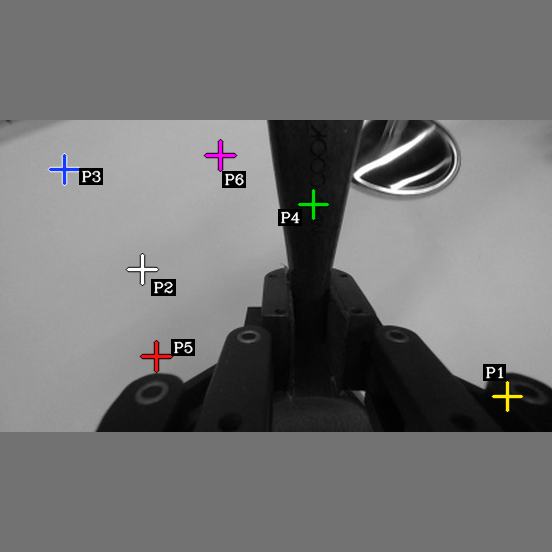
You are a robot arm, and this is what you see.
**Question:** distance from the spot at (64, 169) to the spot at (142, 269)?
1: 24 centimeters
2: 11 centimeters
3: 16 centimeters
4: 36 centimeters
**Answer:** 3

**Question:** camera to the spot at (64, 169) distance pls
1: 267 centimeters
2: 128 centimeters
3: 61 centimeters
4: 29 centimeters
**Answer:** 4

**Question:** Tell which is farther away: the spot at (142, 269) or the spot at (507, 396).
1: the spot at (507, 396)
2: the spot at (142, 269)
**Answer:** 2

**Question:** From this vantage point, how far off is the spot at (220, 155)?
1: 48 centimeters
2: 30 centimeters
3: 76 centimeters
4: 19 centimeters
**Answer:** 2

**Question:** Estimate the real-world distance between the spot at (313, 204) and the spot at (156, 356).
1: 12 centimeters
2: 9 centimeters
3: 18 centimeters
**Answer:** 3

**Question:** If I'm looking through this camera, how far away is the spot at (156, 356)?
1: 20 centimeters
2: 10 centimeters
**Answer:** 1

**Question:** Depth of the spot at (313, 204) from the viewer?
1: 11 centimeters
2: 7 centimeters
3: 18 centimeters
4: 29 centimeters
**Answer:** 2

